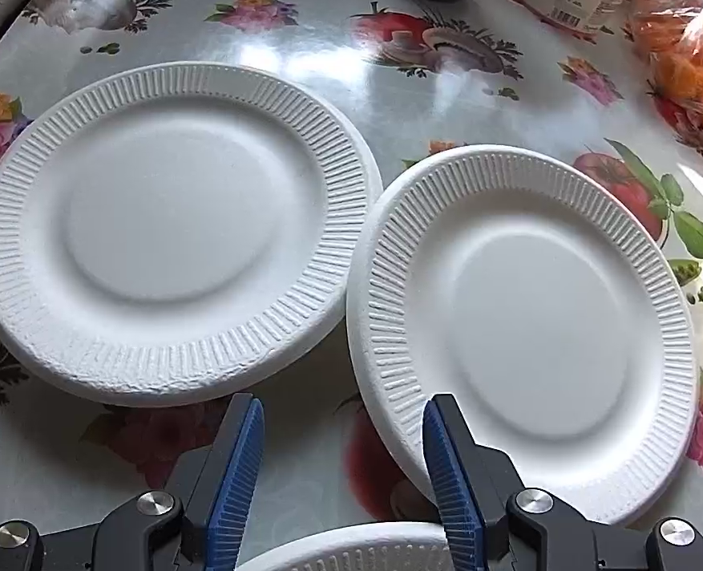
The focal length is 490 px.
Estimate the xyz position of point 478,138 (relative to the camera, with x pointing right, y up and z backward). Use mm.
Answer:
(69, 80, -254)

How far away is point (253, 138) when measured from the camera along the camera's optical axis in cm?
22.0

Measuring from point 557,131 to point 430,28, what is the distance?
0.114 m

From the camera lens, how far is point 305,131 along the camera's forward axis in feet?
0.716

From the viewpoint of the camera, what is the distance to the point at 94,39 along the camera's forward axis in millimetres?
246

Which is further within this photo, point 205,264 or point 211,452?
point 205,264

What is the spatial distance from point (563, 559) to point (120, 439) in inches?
5.81

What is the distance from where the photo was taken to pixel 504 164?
218mm

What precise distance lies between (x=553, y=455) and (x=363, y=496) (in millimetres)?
76

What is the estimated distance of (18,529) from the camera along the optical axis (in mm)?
63

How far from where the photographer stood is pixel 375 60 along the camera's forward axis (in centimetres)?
27.3

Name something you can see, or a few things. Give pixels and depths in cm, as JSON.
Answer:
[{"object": "table", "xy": [309, 65], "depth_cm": 26.1}]

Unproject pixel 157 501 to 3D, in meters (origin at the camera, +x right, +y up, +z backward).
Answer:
(-0.034, -0.038, -0.076)

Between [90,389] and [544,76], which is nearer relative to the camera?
[90,389]

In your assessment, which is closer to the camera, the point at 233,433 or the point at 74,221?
the point at 233,433

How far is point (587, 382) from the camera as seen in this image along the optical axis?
0.638 ft

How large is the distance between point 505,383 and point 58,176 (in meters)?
0.213

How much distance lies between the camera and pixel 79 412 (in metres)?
0.156
